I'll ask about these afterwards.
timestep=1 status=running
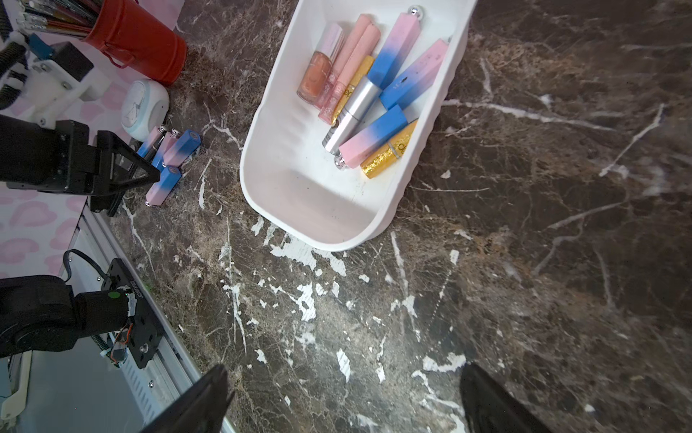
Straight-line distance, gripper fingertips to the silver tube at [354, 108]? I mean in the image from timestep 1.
20.5 centimetres
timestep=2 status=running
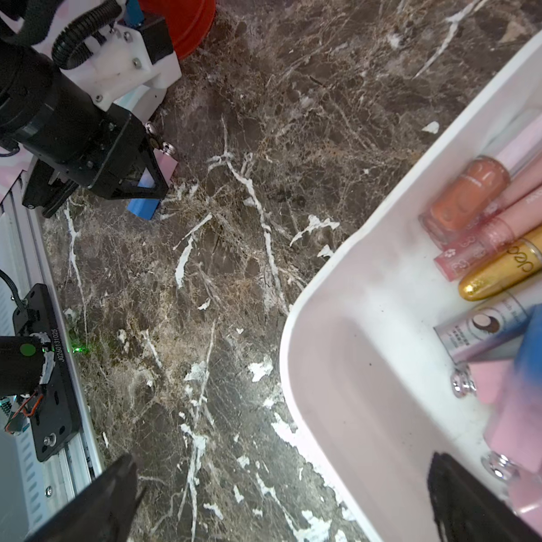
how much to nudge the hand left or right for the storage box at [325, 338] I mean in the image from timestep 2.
Right 2.7 centimetres
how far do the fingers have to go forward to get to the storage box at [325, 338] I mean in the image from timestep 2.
9.5 centimetres
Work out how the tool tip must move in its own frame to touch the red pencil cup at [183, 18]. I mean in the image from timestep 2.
Left 11.1 centimetres, up 17.0 centimetres and forward 34.9 centimetres
